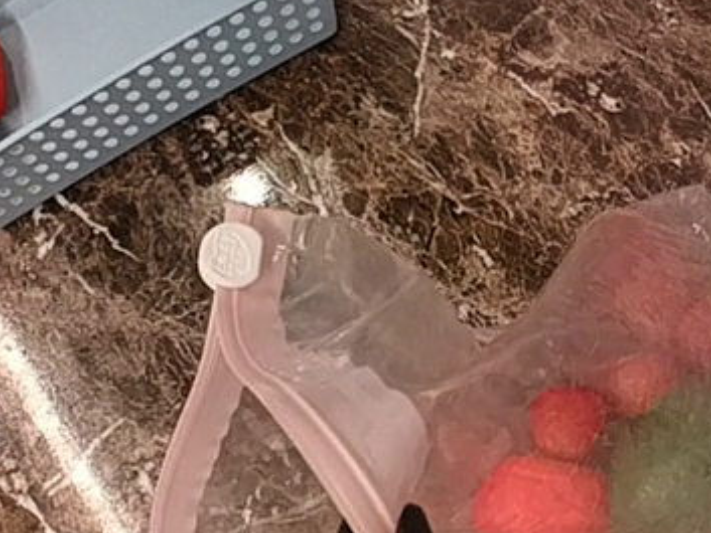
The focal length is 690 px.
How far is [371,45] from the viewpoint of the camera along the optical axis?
433 millimetres

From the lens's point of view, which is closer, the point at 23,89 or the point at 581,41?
the point at 581,41

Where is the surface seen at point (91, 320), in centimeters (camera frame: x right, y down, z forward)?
(-16.0, 3.5, 40.0)

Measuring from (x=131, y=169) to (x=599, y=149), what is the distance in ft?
0.965

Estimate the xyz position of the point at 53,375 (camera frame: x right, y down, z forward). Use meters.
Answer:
(-0.184, 0.070, 0.393)

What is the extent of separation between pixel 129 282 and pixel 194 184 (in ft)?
0.239

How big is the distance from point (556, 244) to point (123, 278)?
258 millimetres

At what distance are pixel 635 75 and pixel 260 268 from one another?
13.75 inches

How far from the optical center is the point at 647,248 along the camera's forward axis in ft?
1.190

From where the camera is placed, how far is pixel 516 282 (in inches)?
15.03

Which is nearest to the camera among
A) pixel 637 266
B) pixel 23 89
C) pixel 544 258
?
pixel 637 266

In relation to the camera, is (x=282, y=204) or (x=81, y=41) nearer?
(x=282, y=204)

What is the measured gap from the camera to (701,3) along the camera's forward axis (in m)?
0.420

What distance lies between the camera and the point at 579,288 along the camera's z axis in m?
0.361

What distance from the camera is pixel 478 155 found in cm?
40.5

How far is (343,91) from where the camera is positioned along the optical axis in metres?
0.426

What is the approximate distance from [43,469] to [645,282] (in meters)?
0.363

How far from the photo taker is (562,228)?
38.7 cm

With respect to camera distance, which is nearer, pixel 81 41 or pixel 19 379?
pixel 19 379

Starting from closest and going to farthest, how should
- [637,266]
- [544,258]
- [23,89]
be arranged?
1. [637,266]
2. [544,258]
3. [23,89]

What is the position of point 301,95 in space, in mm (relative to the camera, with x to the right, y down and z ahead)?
(-35, -108, 428)

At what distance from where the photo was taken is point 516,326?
0.365m

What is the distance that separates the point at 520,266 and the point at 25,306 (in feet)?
1.002
